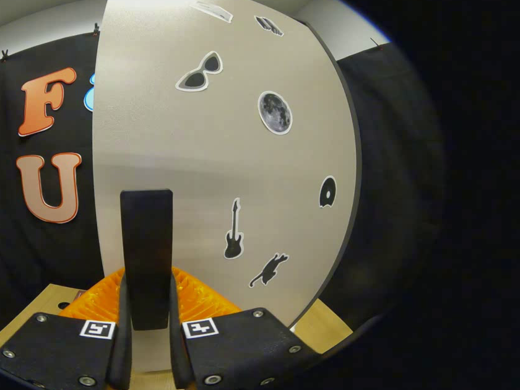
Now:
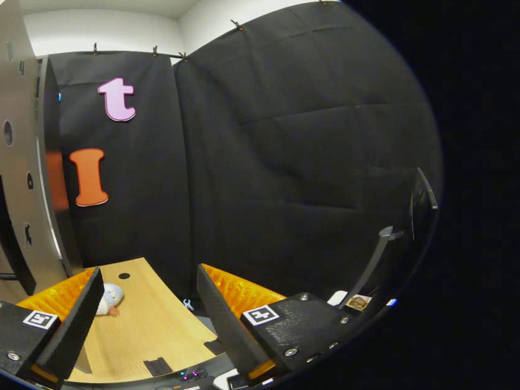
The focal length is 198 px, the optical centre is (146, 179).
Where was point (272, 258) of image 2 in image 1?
out of view
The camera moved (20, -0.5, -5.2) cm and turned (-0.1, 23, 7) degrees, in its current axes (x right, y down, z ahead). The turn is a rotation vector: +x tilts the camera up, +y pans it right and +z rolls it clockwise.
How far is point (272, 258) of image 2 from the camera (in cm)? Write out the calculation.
In image 1: out of view, so can't triangulate
Depth ≈ 27.4 cm
